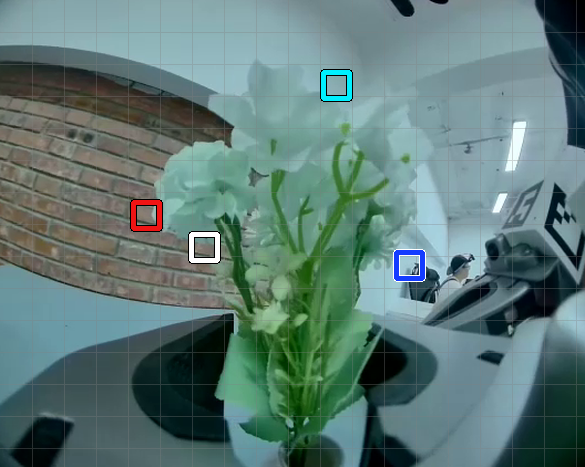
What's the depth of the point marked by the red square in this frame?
~40.4 centimetres
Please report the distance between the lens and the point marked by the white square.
~51.3 centimetres
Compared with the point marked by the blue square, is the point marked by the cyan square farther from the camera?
no
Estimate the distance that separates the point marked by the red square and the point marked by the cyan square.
~111.6 centimetres
